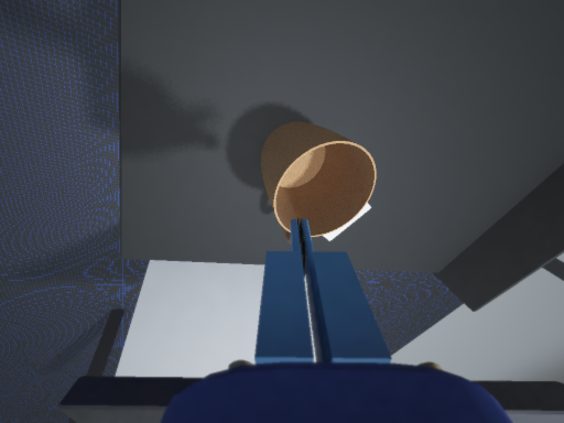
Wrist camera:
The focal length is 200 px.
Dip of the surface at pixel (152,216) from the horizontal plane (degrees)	0°
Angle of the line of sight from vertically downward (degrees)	40°
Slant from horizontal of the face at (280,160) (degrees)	89°
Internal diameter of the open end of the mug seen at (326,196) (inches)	3.4 inches
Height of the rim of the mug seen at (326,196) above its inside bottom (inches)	3.1 inches
